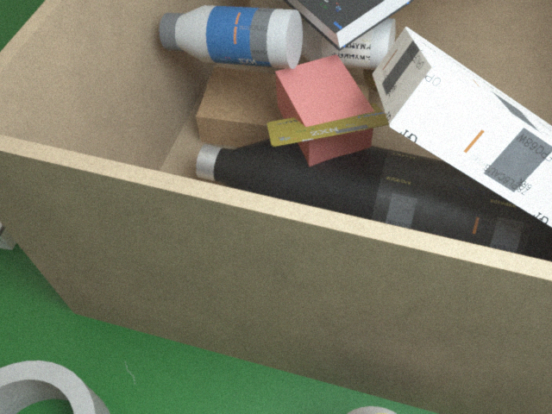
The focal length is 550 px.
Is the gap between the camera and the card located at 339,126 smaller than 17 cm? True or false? False.
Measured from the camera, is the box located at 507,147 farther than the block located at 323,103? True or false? False.
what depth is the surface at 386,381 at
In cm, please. 38.4
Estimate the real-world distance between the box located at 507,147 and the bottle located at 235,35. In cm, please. 22.1
